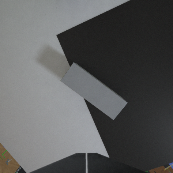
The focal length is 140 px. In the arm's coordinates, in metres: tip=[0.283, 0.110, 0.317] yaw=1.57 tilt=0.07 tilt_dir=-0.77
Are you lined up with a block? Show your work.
Block: at (93, 90)
Where the gripper would land: (90, 94)
Gap right in the picture ≈ 0.008 m
Gap up in the picture ≈ 0.008 m
Picture right, in the arm's axes = (cos(yaw), sin(yaw)) = (cos(1.57), sin(1.57)) = (0.001, 1.000)
Picture up, in the arm's axes = (-sin(yaw), cos(yaw)) = (-1.000, 0.001)
Move = gap right × picture right + gap up × picture up = 0.008 × (0.001, 1.000) + 0.008 × (-1.000, 0.001) = (-0.008, 0.008) m
Target = tip + move = (0.283, 0.110) + (-0.008, 0.008) = (0.275, 0.118) m
Length of the move = √((-0.008)² + 0.008²) = 0.011 m
Lined up (within 0.02 m)? 0.011 < 0.02, so yes
